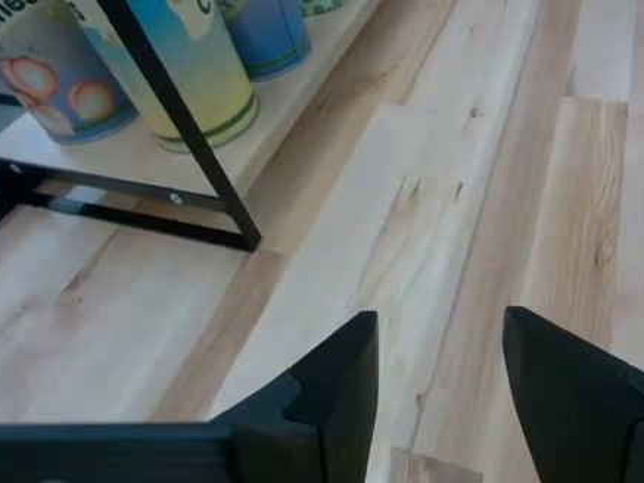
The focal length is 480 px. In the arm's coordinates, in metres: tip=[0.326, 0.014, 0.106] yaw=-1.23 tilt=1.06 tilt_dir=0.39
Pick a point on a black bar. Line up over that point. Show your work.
Black bar: pixel (192, 131)
Where the gripper would land: (448, 476)
Error right in the picture ≈ -0.108 m
Error up in the picture ≈ 0.129 m
Picture right, in the arm's axes = (cos(yaw), sin(yaw)) = (cos(-1.23), sin(-1.23)) = (0.334, -0.942)
Picture up, in the arm's axes = (-sin(yaw), cos(yaw)) = (0.942, 0.334)
Move = error right × picture right + error up × picture up = -0.108 × (0.334, -0.942) + 0.129 × (0.942, 0.334) = (0.085, 0.145) m
Target = tip + move = (0.326, 0.014) + (0.085, 0.145) = (0.411, 0.159) m
Length of the move = √(0.085² + 0.145²) = 0.168 m
Already lined up (within 0.02 m)? 0.168 ≥ 0.02, so no
